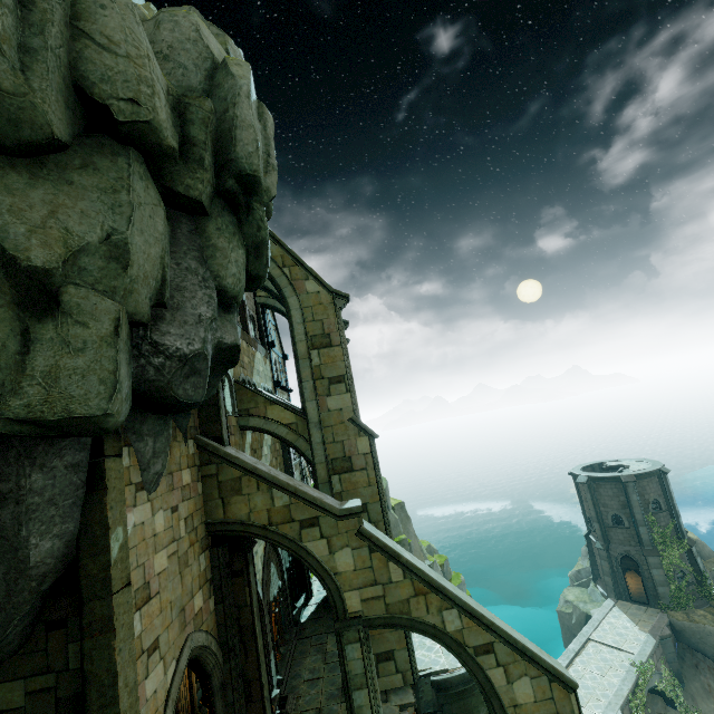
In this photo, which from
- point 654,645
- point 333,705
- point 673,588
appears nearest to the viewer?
point 333,705

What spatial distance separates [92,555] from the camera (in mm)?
6480

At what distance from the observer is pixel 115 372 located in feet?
20.5

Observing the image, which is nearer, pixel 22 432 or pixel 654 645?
pixel 22 432

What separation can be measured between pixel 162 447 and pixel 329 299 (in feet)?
31.9

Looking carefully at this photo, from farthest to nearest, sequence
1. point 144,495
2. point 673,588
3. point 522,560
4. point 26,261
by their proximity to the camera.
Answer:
point 522,560 → point 673,588 → point 144,495 → point 26,261

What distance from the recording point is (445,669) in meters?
14.0

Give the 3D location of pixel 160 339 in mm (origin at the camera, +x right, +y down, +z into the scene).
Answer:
(-4173, -366, 7566)

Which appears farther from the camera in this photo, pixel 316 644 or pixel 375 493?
pixel 316 644

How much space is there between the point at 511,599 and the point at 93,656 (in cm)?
5722

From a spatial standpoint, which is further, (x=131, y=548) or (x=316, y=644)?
(x=316, y=644)

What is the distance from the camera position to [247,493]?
416 inches

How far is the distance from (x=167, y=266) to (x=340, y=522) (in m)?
8.24

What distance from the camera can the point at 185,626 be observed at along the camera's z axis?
8414 millimetres

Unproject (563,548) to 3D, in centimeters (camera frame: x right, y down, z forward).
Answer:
(4051, 3745, 6988)

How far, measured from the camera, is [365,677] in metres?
9.69

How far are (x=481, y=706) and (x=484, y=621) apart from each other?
23.8 feet

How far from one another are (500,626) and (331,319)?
39.7 ft

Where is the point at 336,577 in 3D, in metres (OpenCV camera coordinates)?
(-0.59, 6.30, 10.20)

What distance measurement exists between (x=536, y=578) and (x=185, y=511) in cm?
5980

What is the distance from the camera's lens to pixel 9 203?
5.67m

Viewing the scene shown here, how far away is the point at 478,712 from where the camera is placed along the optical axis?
44.8 feet

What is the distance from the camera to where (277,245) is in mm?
16500
